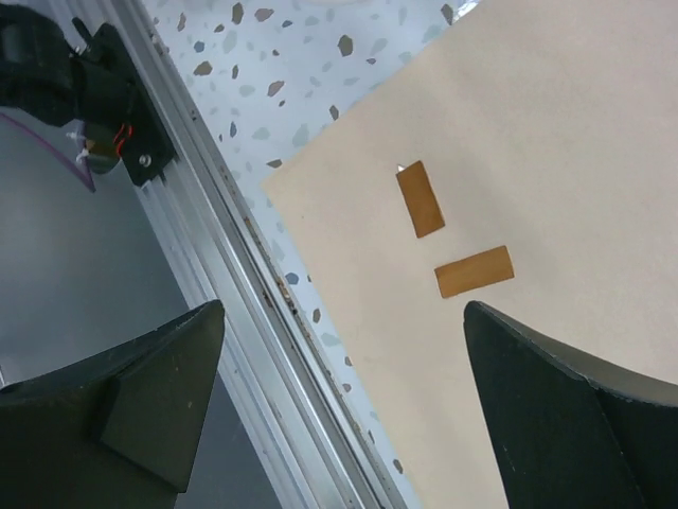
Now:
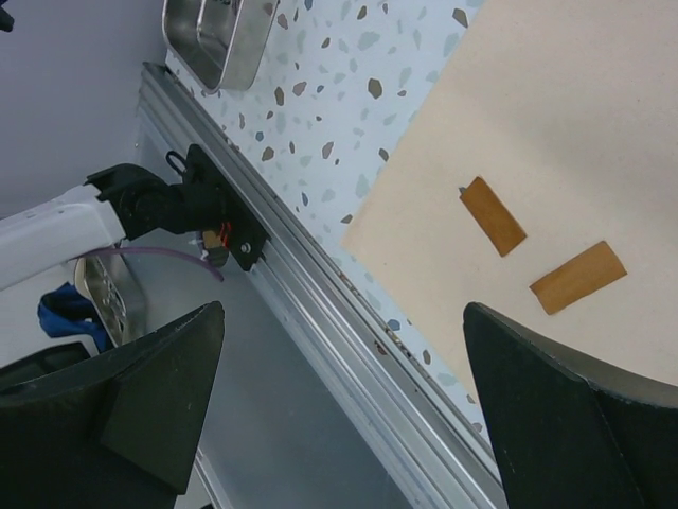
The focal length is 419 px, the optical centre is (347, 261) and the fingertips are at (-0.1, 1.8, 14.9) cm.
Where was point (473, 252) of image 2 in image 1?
[392, 228]
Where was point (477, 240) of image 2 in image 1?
[400, 217]
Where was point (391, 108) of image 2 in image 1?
[356, 71]
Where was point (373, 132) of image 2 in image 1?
[330, 87]
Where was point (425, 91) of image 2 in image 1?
[394, 67]
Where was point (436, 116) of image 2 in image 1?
[398, 94]
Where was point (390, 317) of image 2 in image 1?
[290, 270]
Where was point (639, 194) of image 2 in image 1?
[542, 215]
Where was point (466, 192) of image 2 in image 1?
[403, 172]
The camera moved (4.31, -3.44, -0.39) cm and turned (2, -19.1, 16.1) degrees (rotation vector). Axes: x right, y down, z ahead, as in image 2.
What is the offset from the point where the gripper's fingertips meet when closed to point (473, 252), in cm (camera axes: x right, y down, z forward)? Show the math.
Same point in image 1: (392, 228)
Lens distortion: small
Without the rotation = (392, 228) rotated by (-2, 19.1, -16.1) degrees = (532, 207)
Parallax in x = 532 - 473 = 59 px
Pixels from centre = 532 - 347 = 185 px
Depth = (focal length * move right - pixels from centre * move ahead) / parallax = (419 * 4.31 - 185 * (-0.39)) / 59 = (1805.89 - (-72.15)) / 59 = 1878.04 / 59 = 31.8 cm
Right of the camera = (x - centre x) * depth / focal length = (473 - 347) * 31.8 / 419 = 9.6 cm
Down from the camera = (y - centre y) * depth / focal length = (252 - 261) * 31.8 / 419 = -0.7 cm
Offset = (right, down, depth) - fingertips = (9.6, -0.7, 31.8) - (-0.1, 1.8, 14.9) = (9.7, -2.5, 16.9) cm
Would closing now pinch that exact spot? no
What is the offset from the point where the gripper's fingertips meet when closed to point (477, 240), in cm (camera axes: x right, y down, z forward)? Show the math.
Same point in image 1: (400, 217)
Lens distortion: small
Without the rotation = (400, 217) rotated by (-2, 19.1, -16.1) degrees = (537, 193)
Parallax in x = 537 - 477 = 60 px
Pixels from centre = 537 - 347 = 190 px
Depth = (focal length * move right - pixels from centre * move ahead) / parallax = (419 * 4.31 - 190 * (-0.39)) / 60 = (1805.89 - (-74.1)) / 60 = 1879.99 / 60 = 31.3 cm
Right of the camera = (x - centre x) * depth / focal length = (477 - 347) * 31.3 / 419 = 9.7 cm
Down from the camera = (y - centre y) * depth / focal length = (240 - 261) * 31.3 / 419 = -1.6 cm
Offset = (right, down, depth) - fingertips = (9.7, -1.6, 31.3) - (-0.1, 1.8, 14.9) = (9.8, -3.4, 16.4) cm
Would closing now pinch that exact spot? no
